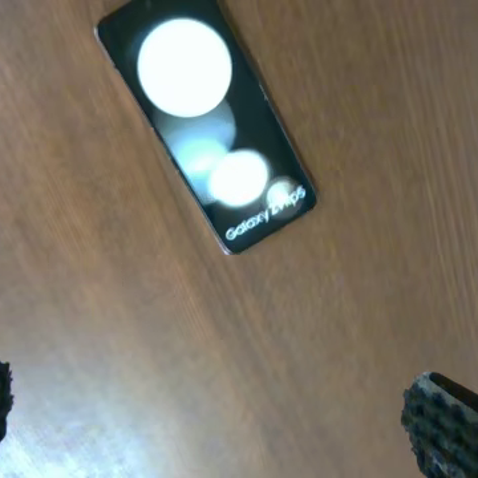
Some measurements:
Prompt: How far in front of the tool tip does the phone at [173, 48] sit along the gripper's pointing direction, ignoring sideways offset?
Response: 20.8 cm

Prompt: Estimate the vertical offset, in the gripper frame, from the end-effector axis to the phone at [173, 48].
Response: Up: 6.2 cm

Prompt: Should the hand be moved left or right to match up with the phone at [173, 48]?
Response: Left

